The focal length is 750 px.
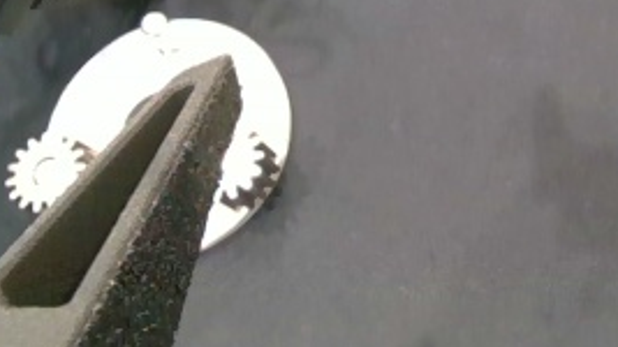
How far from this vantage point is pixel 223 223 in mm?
413

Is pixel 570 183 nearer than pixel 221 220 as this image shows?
Yes

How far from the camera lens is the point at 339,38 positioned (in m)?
0.431

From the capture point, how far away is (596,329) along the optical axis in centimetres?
34.7

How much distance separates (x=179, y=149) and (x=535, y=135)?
0.308m

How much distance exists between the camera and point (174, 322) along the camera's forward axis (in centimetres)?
10.4

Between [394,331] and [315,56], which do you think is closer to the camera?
[394,331]

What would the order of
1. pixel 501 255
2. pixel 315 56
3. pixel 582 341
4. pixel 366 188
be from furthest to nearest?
pixel 315 56, pixel 366 188, pixel 501 255, pixel 582 341

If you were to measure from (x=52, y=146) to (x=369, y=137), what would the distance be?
175mm

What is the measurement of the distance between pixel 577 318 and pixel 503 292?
3.8cm

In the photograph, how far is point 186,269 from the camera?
10.8cm

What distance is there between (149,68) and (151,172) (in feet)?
1.180

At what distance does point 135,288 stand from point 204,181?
1.07 inches

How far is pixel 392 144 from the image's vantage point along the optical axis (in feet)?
1.324

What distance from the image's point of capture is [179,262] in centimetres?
10.5

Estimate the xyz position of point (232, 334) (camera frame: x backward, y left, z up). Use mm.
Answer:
(-400, 36, -80)

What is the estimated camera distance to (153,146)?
0.108 metres

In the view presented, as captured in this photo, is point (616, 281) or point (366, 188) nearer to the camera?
point (616, 281)

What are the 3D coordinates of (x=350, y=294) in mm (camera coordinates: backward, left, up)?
(-387, -23, -61)

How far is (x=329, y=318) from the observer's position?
0.387 metres

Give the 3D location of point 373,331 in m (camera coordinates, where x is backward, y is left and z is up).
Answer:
(-0.379, -0.033, -0.078)

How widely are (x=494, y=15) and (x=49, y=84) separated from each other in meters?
0.265

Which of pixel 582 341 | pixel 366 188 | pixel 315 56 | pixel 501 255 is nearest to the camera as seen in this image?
pixel 582 341
